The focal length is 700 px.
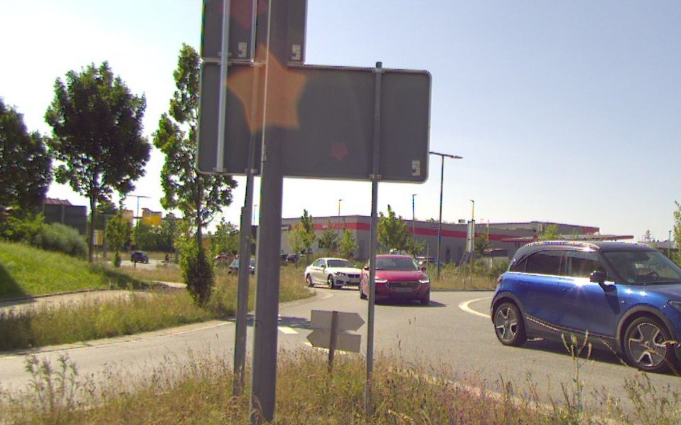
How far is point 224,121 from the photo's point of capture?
19.2ft

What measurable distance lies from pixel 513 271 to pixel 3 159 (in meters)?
42.0

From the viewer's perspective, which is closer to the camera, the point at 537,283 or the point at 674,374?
the point at 674,374

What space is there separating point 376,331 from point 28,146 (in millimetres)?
40497

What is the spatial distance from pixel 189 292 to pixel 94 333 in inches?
224

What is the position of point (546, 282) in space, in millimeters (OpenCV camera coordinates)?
(3031, 985, 10052)

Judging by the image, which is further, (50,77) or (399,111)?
(50,77)

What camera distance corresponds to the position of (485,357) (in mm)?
8977

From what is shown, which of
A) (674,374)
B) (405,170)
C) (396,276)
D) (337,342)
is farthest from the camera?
(396,276)

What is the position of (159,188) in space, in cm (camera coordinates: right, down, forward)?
(-426, -54, 1706)

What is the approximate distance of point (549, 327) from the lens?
10018 millimetres

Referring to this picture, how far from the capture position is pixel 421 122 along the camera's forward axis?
574 cm

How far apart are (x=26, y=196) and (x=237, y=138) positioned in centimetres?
4517

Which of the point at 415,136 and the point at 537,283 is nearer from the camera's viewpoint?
the point at 415,136

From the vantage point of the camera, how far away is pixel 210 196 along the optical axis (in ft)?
59.8

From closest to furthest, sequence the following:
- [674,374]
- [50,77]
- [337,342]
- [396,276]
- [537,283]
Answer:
[337,342], [674,374], [537,283], [396,276], [50,77]

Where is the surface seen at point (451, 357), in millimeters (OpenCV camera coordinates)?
(1448, 1824, 8993)

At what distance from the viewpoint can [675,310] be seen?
8.31m

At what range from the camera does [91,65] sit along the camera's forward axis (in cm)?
2973

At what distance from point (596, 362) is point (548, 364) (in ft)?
2.55

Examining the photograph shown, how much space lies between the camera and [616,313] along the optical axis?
28.7ft

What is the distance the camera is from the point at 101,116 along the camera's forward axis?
27257 millimetres

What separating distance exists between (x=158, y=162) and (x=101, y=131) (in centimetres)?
1137
